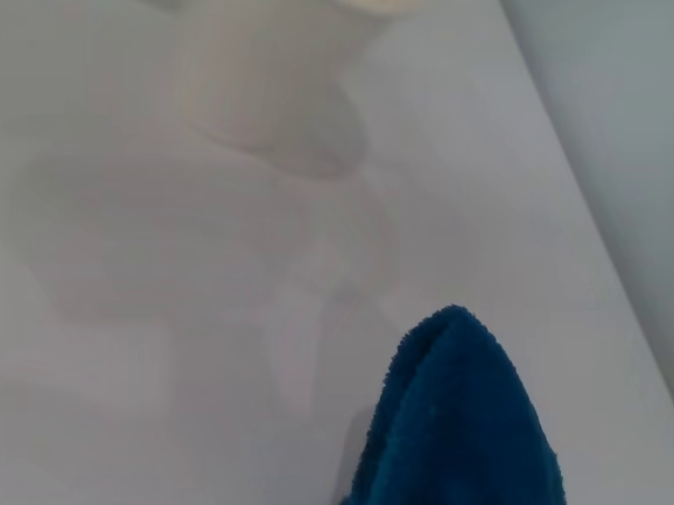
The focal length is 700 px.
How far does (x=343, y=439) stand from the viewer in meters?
0.230

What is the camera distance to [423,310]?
280mm

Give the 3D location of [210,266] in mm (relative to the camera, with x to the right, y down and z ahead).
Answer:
(-42, 5, 237)

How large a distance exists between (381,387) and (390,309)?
0.034 m

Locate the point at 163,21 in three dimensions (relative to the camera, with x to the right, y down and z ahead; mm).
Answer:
(-70, -93, 285)

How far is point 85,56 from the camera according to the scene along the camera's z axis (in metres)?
0.255

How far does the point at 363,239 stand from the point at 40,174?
0.122m

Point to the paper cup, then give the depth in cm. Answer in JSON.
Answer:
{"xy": [289, 46], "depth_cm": 22.5}

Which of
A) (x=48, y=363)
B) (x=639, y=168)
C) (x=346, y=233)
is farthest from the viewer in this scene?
(x=639, y=168)

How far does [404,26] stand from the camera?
38.7cm

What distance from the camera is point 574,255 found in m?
0.358

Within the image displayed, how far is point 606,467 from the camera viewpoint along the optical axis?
11.41 inches

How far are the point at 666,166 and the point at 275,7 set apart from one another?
0.856ft

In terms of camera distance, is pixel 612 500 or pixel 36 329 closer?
pixel 36 329

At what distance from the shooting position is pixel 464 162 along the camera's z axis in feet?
1.144

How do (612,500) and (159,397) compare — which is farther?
(612,500)

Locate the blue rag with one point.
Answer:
[460, 430]

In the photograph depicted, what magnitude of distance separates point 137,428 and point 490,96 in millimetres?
280

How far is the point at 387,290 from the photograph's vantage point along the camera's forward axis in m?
0.275
